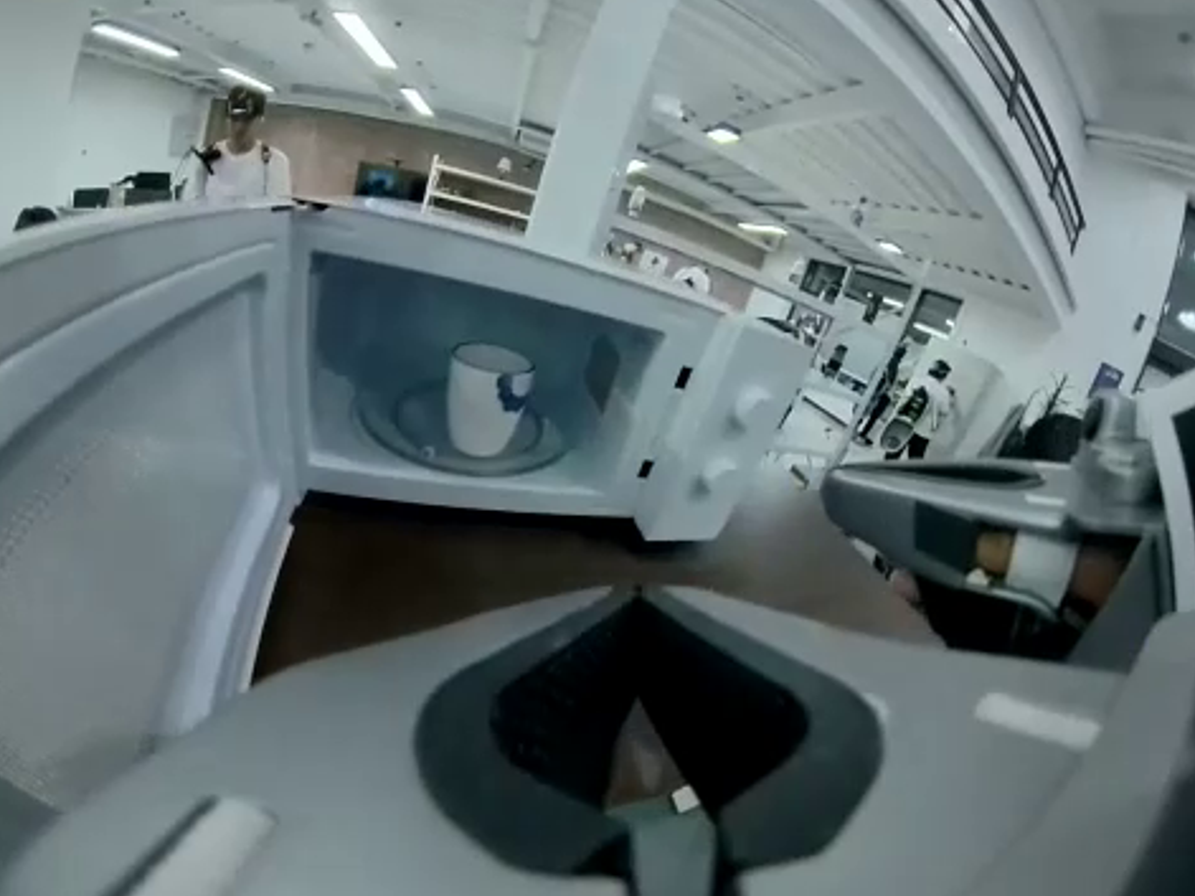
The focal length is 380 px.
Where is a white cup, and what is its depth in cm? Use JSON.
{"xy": [493, 397], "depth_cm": 31.3}
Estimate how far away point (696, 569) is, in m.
0.38
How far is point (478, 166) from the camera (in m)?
4.15
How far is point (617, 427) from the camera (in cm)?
37.0
